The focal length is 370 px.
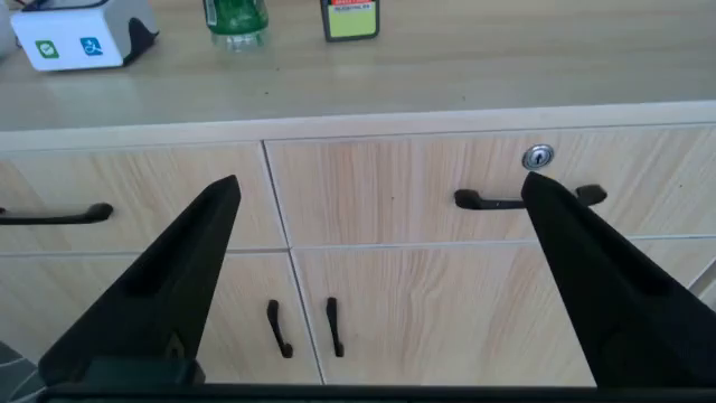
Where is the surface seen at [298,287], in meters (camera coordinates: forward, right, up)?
(0.417, -0.067, -0.098)

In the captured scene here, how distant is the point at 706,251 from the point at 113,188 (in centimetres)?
63.7

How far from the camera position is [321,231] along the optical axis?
35.3 cm

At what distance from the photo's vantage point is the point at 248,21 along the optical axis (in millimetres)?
400

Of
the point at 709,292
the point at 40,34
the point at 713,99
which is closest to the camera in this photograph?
the point at 713,99

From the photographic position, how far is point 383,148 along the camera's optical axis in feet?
0.97

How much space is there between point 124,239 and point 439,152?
31.3cm

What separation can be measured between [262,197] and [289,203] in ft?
0.08

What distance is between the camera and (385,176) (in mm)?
313

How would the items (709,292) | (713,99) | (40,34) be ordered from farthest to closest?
(709,292), (40,34), (713,99)

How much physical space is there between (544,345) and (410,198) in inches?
15.65

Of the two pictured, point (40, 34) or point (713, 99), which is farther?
point (40, 34)

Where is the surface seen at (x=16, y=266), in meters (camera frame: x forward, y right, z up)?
(0.390, -0.367, -0.070)

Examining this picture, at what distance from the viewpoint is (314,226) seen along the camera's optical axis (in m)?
0.35

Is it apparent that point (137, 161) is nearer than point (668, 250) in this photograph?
Yes

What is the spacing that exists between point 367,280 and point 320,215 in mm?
115

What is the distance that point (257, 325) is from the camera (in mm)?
473

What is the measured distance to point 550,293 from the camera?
46.0 cm

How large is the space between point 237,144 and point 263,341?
32.4 centimetres

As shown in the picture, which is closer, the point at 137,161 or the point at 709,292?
the point at 137,161

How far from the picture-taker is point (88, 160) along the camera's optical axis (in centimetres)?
29.6

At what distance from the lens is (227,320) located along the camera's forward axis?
0.46 meters

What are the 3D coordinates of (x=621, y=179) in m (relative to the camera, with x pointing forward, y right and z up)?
(0.334, 0.245, 0.021)
